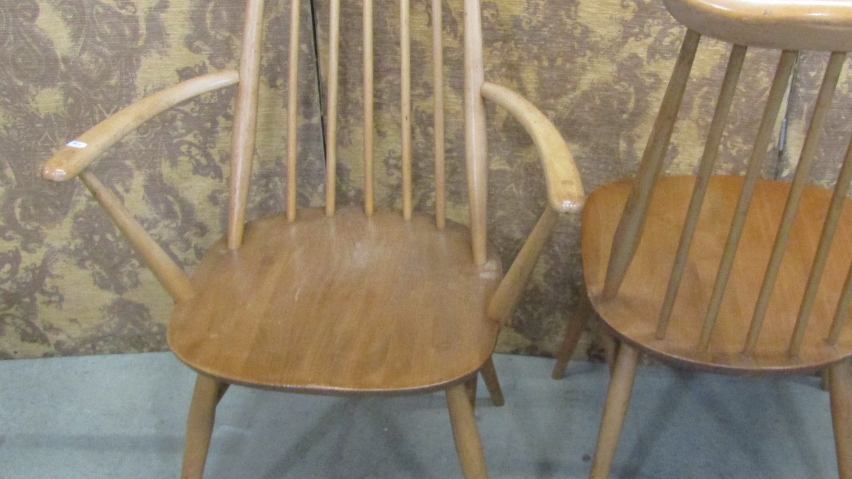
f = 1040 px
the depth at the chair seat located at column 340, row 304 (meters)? 1.355 m
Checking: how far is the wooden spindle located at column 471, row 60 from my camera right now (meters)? 1.446 m
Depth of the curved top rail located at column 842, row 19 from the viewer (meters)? 1.011 m
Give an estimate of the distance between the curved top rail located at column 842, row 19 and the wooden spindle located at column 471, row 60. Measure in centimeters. 58.1 cm
